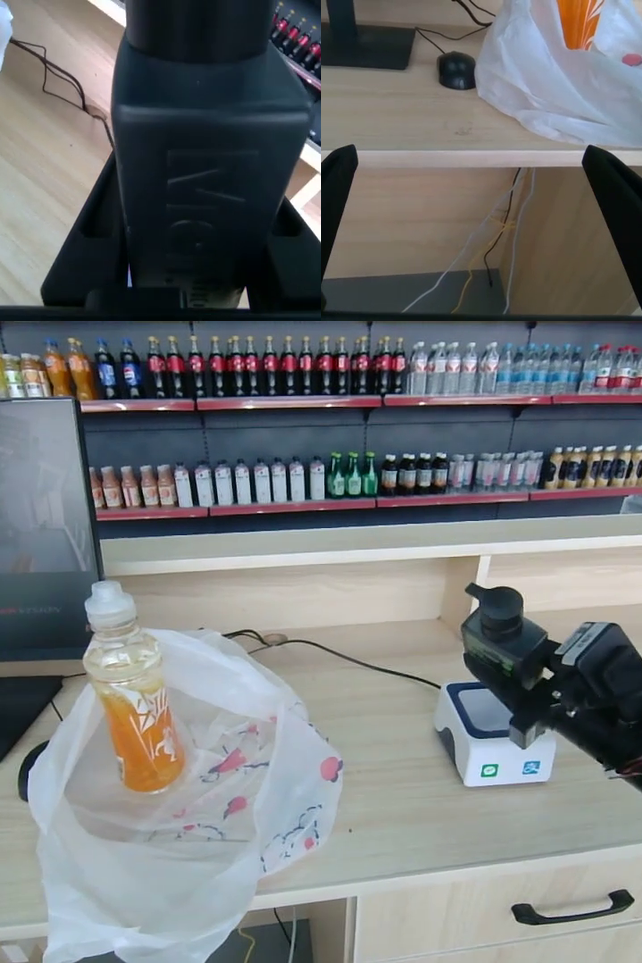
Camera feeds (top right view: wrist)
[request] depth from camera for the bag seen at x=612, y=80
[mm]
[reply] About 239 mm
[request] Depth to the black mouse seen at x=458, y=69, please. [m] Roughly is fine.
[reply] About 0.36 m
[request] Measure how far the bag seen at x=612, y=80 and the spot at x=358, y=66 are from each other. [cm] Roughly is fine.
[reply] About 30 cm
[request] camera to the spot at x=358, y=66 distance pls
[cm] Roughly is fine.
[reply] About 37 cm
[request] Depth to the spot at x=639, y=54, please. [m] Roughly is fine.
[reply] About 0.44 m
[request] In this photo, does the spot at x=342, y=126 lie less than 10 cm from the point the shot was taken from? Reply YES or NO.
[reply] NO
